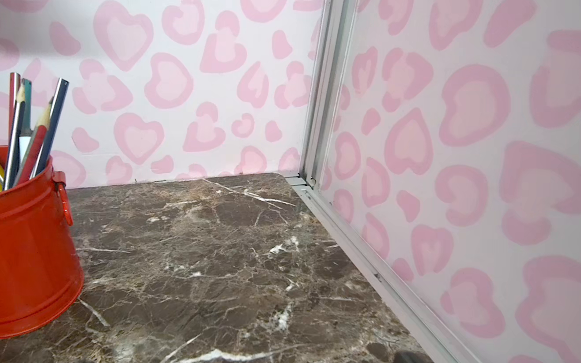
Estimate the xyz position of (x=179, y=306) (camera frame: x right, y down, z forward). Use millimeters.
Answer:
(-100, 105, 246)

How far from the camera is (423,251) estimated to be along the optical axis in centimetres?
38.3

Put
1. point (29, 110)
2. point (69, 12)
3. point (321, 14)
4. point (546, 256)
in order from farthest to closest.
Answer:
point (321, 14) > point (69, 12) > point (546, 256) > point (29, 110)

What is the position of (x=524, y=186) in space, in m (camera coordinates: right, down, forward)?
(0.193, 0.006, 0.294)

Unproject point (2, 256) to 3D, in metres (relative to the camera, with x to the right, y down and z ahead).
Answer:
(-0.198, 0.047, 0.168)

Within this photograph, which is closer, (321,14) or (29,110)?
(29,110)

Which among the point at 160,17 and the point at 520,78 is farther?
the point at 160,17

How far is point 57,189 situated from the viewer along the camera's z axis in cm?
20.6

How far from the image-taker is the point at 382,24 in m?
0.429

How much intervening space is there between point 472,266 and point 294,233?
18.1 centimetres

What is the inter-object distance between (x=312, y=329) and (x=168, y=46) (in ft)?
1.253

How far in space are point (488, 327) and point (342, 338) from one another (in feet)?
0.527

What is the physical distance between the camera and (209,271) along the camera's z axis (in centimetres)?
28.9

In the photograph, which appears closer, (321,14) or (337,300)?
(337,300)

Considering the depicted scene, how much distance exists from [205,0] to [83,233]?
1.066 feet

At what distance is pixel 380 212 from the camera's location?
0.443 m

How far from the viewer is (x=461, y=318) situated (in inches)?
13.46

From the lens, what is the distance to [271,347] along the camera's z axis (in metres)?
0.230

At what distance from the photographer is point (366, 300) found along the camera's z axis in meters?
0.294

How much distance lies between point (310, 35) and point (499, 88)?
272 mm

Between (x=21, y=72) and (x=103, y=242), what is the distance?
0.243 metres

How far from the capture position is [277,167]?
55.4cm

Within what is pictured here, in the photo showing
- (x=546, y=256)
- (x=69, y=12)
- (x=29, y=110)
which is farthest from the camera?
(x=69, y=12)
